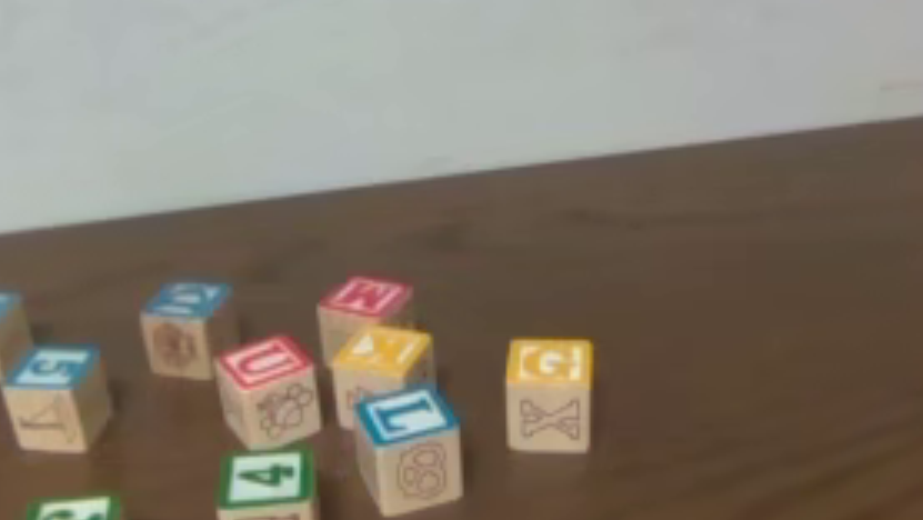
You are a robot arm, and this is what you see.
From the lens, the yellow-faced cube at (548, 361) is about 0.395 metres away.
The true width of the yellow-faced cube at (548, 361) is 0.030 metres.
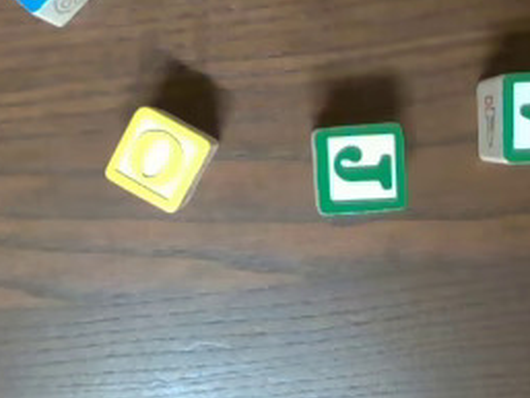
From the lens, the yellow-faced cube at (163, 153) is about 0.240 metres away.
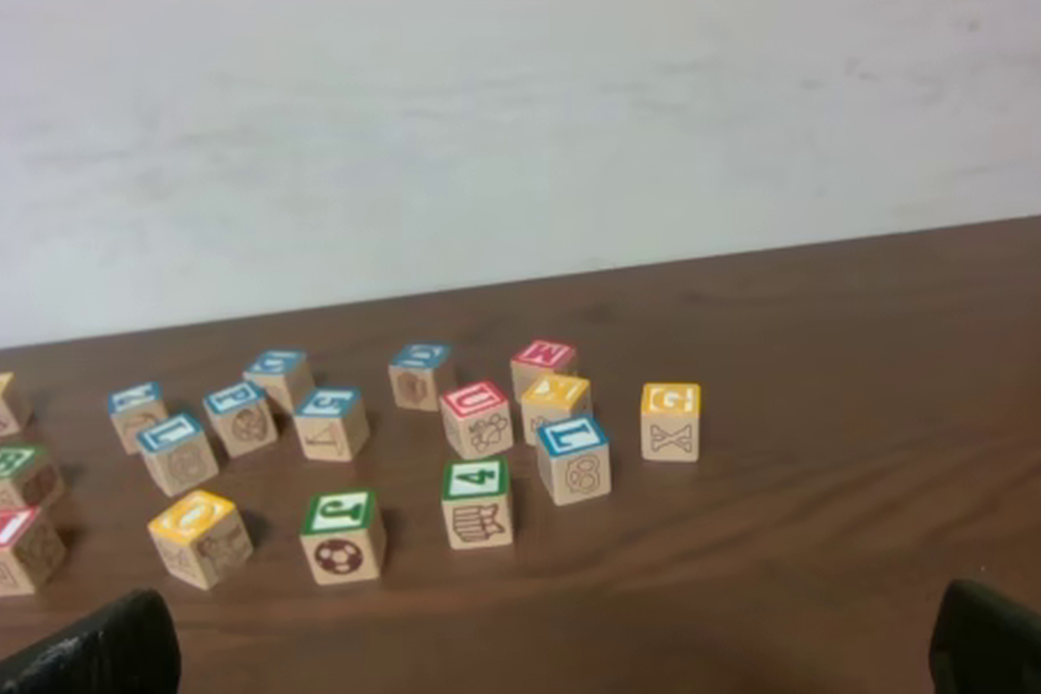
From the lens, the yellow-faced cube at (669, 398) is about 0.395 metres away.
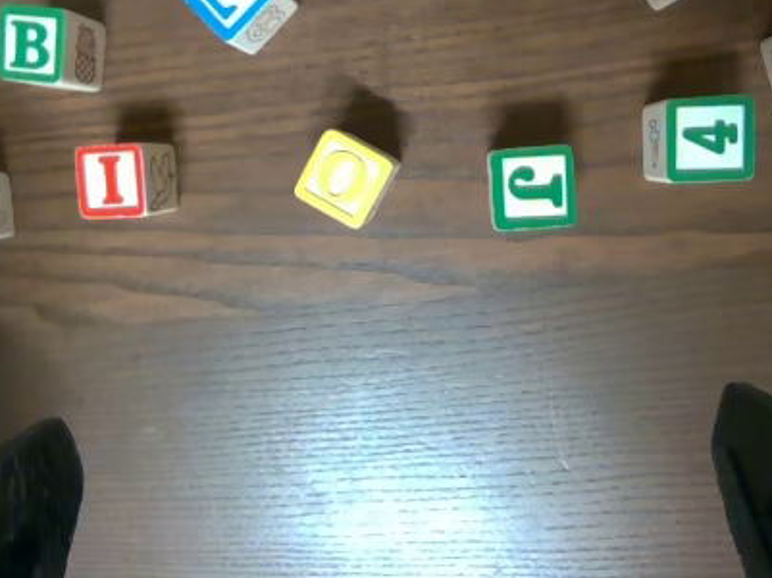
From the lens, the yellow-faced cube at (351, 170) is about 0.239 metres away.
